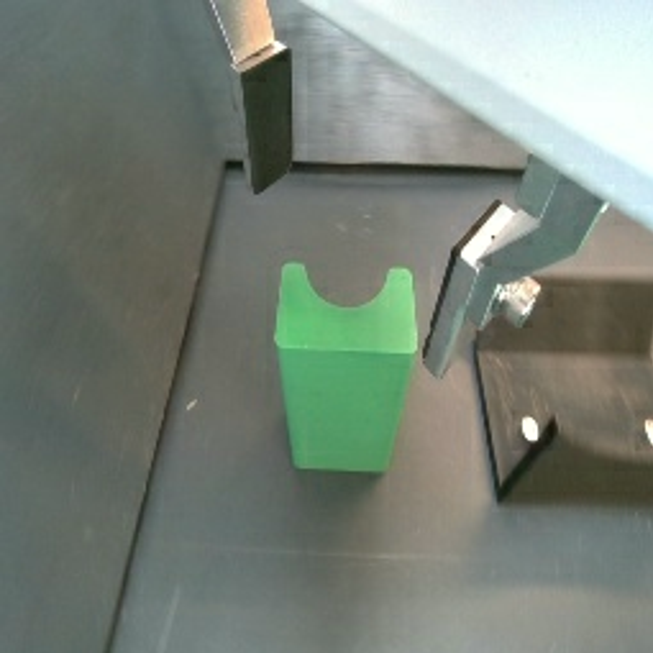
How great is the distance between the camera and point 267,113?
0.14 m

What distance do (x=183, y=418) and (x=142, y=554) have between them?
6.5 centimetres

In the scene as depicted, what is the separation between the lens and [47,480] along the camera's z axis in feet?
0.64

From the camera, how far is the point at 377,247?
12.93 inches

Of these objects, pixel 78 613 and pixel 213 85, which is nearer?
pixel 78 613

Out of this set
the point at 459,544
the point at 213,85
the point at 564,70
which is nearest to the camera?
the point at 564,70

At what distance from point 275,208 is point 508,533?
0.830ft

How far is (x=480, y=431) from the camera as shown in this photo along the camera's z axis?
0.26 meters

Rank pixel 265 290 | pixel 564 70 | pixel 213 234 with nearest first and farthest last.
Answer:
pixel 564 70
pixel 265 290
pixel 213 234

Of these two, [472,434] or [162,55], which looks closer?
[472,434]

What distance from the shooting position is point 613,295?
0.875ft

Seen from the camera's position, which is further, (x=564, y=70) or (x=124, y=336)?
(x=124, y=336)

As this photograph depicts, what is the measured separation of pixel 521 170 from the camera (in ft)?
1.18

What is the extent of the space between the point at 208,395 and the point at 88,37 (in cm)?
21.2

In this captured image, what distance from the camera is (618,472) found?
0.20m

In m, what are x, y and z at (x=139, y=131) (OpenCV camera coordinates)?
(-0.140, -0.110, 0.297)

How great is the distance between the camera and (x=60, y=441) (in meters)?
0.20

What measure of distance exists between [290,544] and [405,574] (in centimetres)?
6.5

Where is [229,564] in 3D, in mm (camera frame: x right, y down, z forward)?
(-54, 99, 220)

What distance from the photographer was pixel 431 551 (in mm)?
224

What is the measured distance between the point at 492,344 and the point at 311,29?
25.2cm

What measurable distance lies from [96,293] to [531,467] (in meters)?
0.25

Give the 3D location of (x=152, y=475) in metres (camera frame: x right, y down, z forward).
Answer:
(-0.107, 0.068, 0.242)
